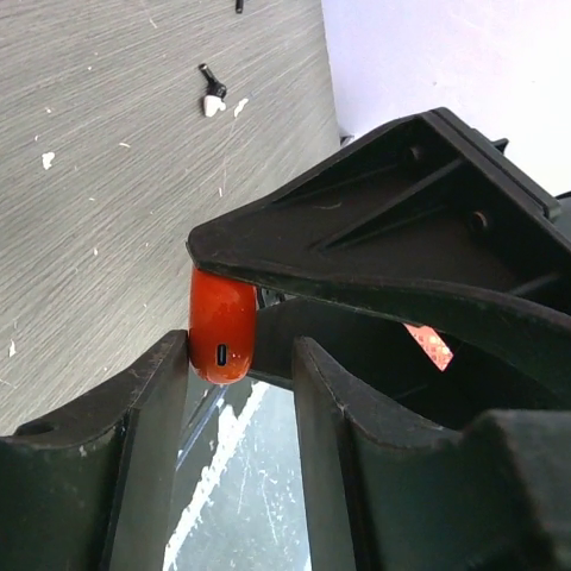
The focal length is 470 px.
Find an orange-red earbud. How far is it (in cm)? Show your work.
Position in the image: (223, 303)
Opposite edges: (189, 325), (254, 327)
Apparent size = √((254 - 189)² + (327 - 325)²) = 65 px
Physical size ≈ 1.9 cm
Distance from the camera = focal length · physical size / apparent size = 470 · 1.9 / 65 = 13.7 cm
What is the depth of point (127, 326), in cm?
32.5
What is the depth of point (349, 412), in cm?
8.3
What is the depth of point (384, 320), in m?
0.182
